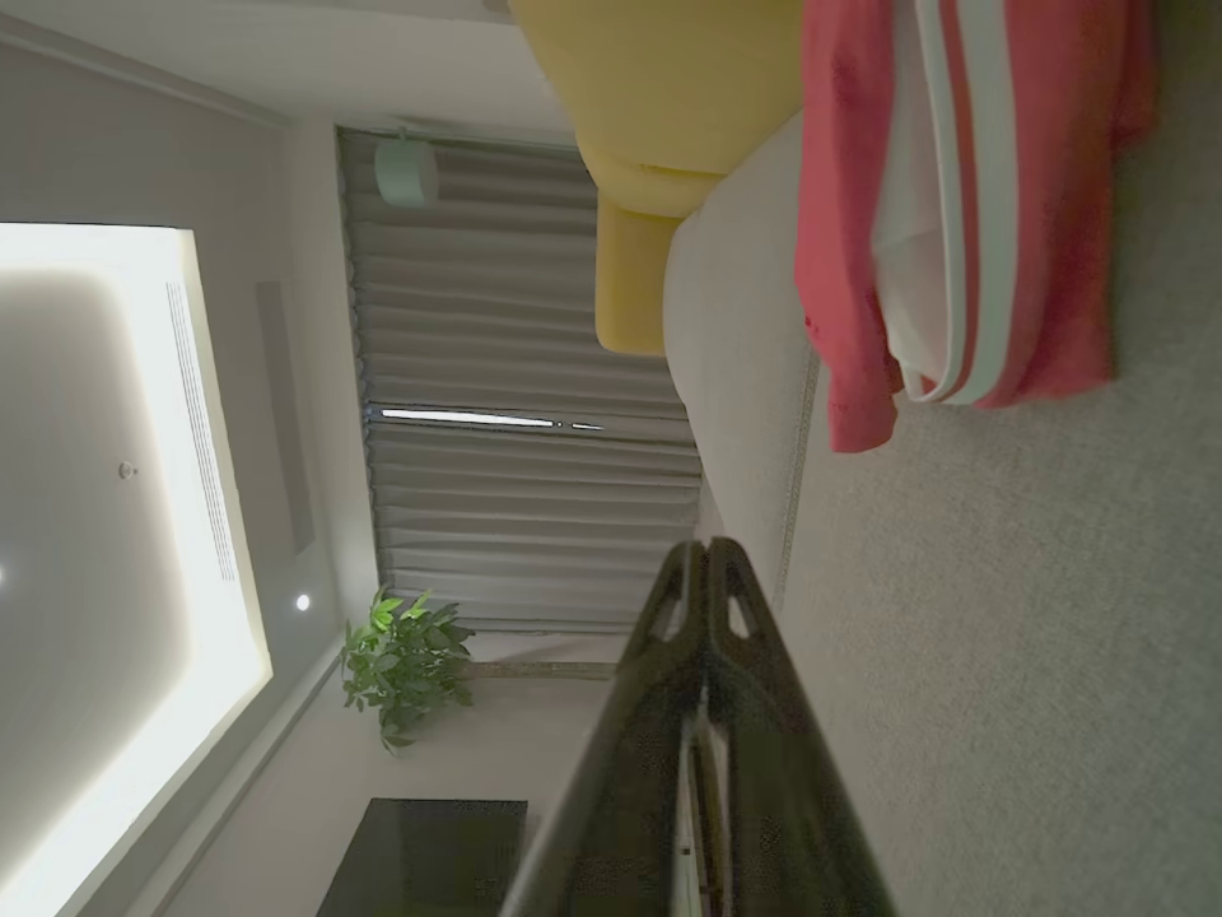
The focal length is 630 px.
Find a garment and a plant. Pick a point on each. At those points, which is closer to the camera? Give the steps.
Garment: at (965, 205), depth ≈ 13.8 cm
Plant: at (406, 664), depth ≈ 326.6 cm
Depths: 13.8 < 326.6
Closer to the camera: garment
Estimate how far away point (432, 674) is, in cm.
336.3
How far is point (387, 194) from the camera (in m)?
2.809
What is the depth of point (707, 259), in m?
1.162
